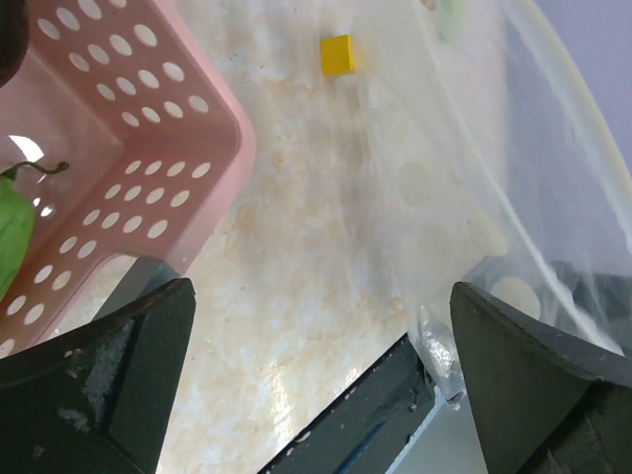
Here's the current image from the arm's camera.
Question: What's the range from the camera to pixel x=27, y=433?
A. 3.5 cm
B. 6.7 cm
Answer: B. 6.7 cm

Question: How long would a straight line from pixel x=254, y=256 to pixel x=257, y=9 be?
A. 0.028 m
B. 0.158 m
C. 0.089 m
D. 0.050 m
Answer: B. 0.158 m

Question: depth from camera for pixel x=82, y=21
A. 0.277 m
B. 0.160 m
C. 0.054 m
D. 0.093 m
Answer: B. 0.160 m

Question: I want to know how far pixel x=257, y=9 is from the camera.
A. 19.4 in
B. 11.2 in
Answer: B. 11.2 in

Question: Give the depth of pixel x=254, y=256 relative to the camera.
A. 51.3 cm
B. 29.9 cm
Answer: B. 29.9 cm

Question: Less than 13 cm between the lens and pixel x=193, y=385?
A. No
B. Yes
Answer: A. No

